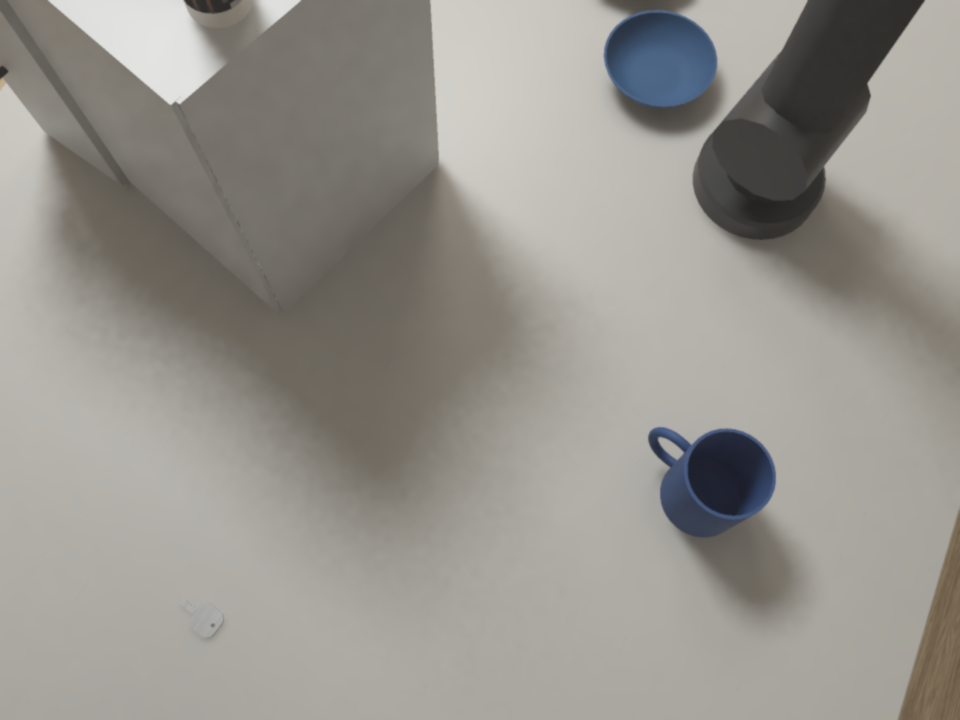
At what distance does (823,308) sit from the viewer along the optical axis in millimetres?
1006

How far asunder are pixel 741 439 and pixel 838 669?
24.2cm

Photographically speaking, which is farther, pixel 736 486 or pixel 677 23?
pixel 677 23

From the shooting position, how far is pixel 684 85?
3.567 ft

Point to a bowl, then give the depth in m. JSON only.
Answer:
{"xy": [660, 58], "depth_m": 1.100}

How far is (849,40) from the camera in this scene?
2.477 feet

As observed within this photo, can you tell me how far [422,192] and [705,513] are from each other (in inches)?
18.30

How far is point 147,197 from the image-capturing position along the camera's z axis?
40.89 inches

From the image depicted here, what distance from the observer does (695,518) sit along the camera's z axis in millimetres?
864

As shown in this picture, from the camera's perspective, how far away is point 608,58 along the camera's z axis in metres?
1.073

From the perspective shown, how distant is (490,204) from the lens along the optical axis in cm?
104.1

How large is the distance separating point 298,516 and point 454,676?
21.4 centimetres

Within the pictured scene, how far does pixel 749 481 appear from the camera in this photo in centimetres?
90.2

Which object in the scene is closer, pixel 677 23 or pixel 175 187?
pixel 175 187

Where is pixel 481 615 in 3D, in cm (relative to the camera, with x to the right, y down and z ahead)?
(0.1, 24.3, 90.0)

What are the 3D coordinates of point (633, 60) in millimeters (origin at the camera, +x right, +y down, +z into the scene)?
(178, -348, 1099)

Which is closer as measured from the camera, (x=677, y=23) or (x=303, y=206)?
(x=303, y=206)

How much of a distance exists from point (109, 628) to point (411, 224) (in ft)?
1.660
